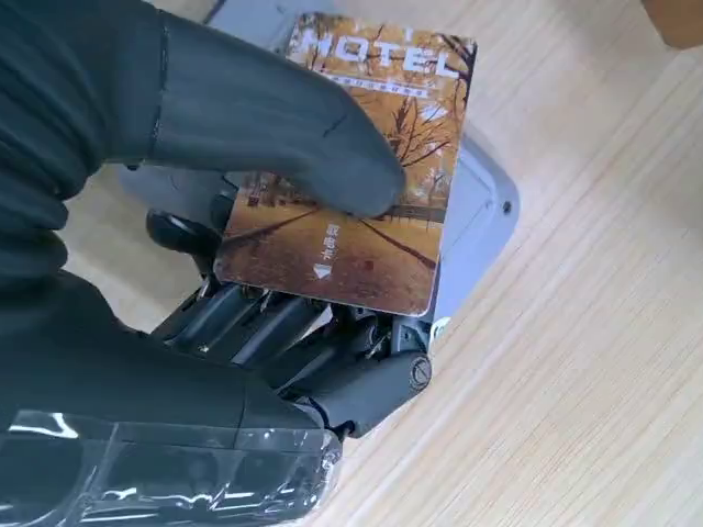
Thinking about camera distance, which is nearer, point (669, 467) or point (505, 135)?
point (505, 135)

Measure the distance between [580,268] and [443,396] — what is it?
0.290 feet

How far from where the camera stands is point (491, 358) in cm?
21.6

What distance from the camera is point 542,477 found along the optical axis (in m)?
0.238

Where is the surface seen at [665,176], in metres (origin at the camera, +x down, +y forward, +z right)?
(-0.042, 0.213, 0.149)

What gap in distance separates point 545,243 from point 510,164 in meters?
0.041

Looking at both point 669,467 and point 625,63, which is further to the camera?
point 669,467

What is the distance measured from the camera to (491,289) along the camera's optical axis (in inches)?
8.17

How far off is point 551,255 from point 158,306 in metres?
0.166

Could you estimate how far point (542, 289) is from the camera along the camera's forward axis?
214 mm

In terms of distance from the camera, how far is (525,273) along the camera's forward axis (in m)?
0.210

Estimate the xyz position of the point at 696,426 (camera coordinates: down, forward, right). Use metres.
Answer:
(0.095, 0.258, 0.201)

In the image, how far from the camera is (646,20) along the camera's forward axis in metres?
0.192

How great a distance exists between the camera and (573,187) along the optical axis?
204 mm

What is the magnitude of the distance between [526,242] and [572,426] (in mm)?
106

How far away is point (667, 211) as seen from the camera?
0.218 meters
